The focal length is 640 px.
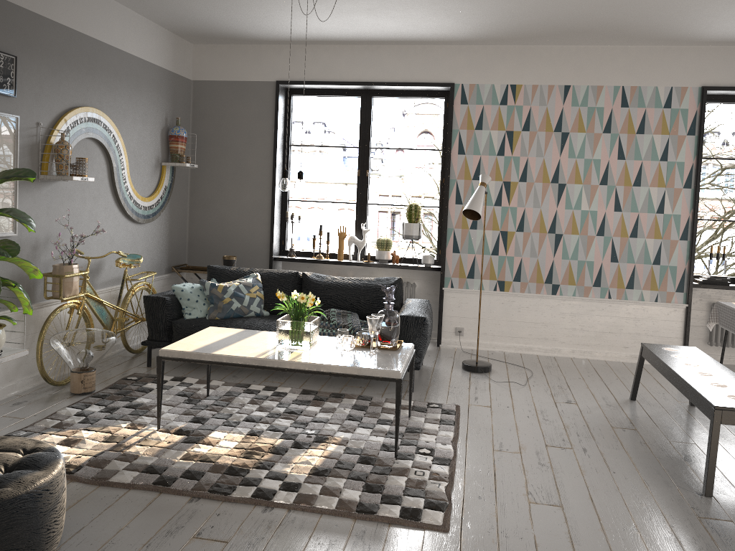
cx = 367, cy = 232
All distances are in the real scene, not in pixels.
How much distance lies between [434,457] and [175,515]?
1.43 meters

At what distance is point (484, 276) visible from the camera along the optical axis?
6304 mm

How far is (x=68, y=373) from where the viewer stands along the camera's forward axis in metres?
4.90

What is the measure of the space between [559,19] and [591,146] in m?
1.38

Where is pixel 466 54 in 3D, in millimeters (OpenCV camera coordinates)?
(977, -1742, 6239)

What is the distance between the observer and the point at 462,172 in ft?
20.7

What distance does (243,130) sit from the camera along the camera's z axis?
667 centimetres

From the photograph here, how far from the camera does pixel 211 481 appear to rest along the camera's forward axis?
3134mm

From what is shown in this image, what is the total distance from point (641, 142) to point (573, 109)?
2.29 ft

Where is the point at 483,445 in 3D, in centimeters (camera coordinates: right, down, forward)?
(69, 128, 381)

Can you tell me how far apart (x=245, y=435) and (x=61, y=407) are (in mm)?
1321

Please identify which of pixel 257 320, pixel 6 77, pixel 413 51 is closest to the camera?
pixel 6 77

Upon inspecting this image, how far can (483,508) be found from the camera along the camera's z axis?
9.93 ft

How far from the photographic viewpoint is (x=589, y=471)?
11.5ft

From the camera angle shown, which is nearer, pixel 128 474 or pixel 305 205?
pixel 128 474

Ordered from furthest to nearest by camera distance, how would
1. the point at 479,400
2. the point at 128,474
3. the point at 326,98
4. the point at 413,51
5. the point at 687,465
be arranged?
the point at 326,98 → the point at 413,51 → the point at 479,400 → the point at 687,465 → the point at 128,474

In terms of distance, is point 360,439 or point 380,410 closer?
point 360,439

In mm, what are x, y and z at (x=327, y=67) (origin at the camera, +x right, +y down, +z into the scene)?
(-407, -1687, 6487)

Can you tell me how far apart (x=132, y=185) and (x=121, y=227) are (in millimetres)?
383

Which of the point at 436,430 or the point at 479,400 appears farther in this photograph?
the point at 479,400

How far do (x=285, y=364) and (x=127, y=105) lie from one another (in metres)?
3.15

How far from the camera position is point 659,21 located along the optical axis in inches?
203

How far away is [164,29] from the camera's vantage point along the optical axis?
20.1 ft
